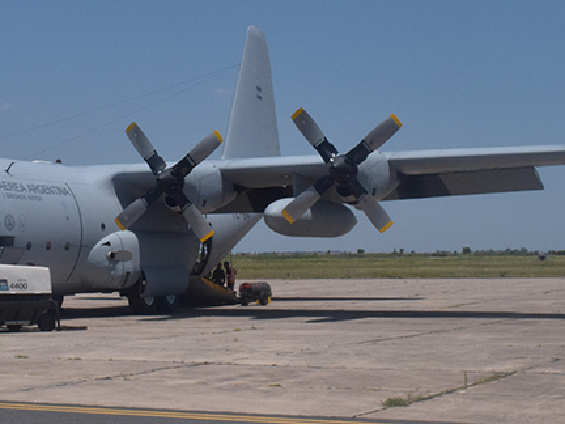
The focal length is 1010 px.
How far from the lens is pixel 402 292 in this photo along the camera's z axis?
4840 centimetres

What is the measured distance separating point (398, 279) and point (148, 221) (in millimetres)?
40636

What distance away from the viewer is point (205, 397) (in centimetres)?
1248

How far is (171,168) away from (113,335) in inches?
363

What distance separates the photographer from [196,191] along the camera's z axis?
3152 cm

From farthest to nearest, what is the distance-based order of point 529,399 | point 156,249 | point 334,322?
point 156,249
point 334,322
point 529,399

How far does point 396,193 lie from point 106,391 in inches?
834

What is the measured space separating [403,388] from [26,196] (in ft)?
54.5

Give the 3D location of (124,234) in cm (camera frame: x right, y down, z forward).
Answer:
(-490, 72, 3106)

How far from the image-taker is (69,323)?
2741cm

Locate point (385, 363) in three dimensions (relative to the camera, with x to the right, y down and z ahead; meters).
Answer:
(1.67, 2.48, 16.74)

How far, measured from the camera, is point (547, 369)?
1560 centimetres

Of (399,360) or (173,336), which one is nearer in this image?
(399,360)

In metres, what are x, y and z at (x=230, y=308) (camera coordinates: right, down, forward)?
(-1.91, 3.53, 36.99)

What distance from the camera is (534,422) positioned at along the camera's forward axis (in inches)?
423

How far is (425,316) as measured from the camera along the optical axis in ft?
98.7

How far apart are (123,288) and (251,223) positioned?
27.0 ft

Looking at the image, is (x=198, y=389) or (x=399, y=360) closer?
(x=198, y=389)

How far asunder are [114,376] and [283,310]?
18.7 meters

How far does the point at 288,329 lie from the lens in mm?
24915

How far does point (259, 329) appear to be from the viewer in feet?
82.6

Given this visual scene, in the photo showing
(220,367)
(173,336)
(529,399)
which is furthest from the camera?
(173,336)

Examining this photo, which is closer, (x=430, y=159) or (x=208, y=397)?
(x=208, y=397)
